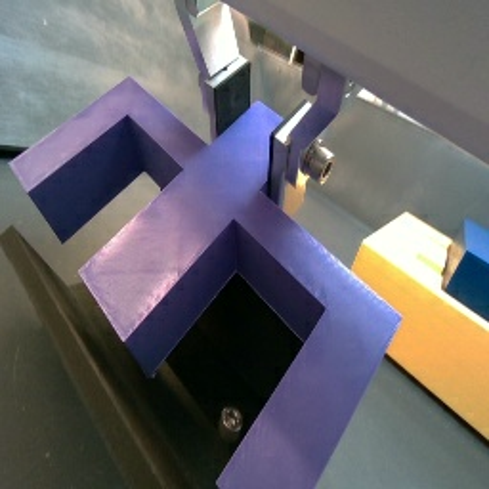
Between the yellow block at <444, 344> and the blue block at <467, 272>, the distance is 4.2 cm.
